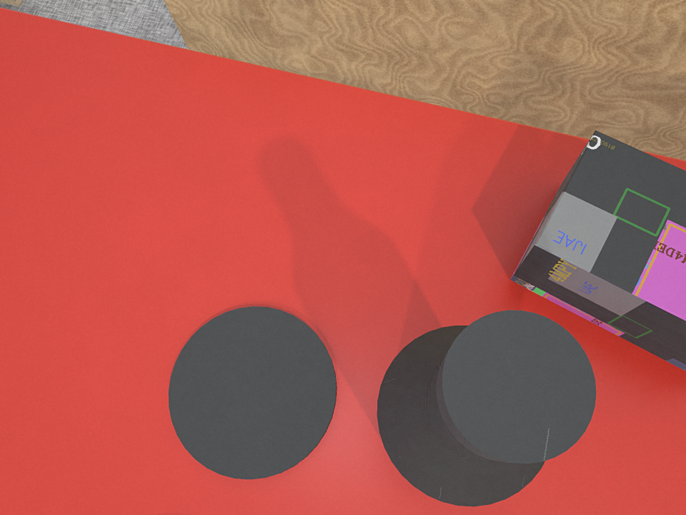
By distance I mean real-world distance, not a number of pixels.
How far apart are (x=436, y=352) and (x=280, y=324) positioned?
0.610 ft

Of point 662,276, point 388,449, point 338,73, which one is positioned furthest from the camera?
point 338,73

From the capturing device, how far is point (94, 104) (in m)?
0.422

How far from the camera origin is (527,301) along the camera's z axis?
36.0cm

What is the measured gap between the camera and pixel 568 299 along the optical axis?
341 mm

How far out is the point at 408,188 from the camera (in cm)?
38.7

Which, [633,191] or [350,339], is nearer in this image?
[633,191]

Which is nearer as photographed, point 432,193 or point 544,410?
point 544,410

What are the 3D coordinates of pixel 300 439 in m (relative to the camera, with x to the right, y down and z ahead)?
(-0.023, 0.100, 0.343)

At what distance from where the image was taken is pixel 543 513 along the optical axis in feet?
1.072

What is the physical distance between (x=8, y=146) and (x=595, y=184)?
1.207 ft

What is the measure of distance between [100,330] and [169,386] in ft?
0.190

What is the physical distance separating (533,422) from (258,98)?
1.104 feet

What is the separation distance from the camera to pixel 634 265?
0.965 ft

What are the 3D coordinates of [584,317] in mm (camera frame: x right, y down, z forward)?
(137, 34, 352)

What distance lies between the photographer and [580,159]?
0.312 metres

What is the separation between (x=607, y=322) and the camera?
0.339 m
